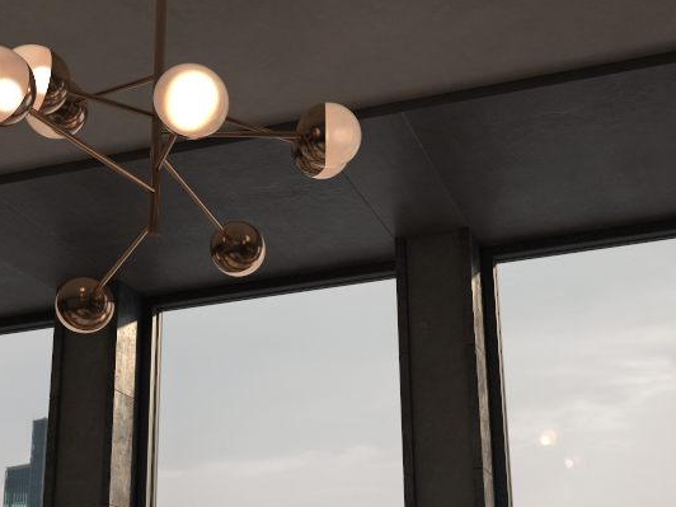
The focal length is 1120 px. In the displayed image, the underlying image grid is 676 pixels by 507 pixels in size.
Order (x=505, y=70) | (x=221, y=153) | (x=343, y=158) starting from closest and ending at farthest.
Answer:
(x=343, y=158) < (x=505, y=70) < (x=221, y=153)

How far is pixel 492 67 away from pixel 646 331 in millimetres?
1727

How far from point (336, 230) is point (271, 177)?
2.10ft

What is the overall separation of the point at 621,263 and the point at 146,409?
2607 millimetres

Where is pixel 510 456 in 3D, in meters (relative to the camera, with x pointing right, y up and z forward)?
(0.83, -0.98, 5.30)

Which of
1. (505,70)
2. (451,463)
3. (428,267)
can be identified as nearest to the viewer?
(505,70)

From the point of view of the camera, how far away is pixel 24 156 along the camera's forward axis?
4912 millimetres

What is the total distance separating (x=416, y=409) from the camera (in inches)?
208

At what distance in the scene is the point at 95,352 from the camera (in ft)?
19.7

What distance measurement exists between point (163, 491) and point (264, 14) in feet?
9.44

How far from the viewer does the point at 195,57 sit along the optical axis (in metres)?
4.22

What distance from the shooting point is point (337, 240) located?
5.64m

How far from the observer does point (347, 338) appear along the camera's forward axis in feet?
19.1

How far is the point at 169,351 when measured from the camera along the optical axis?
6.17 metres

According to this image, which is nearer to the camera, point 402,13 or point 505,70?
point 402,13

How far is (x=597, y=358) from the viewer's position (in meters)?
5.33

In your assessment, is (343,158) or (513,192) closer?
(343,158)

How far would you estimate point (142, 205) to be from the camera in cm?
524

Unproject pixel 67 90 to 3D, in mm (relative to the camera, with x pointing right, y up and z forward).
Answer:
(-732, 438, 3172)

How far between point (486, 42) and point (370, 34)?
0.42m

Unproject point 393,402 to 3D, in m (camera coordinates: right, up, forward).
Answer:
(0.28, -0.75, 5.62)

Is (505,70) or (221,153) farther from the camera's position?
(221,153)

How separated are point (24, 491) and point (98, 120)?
2.49 meters
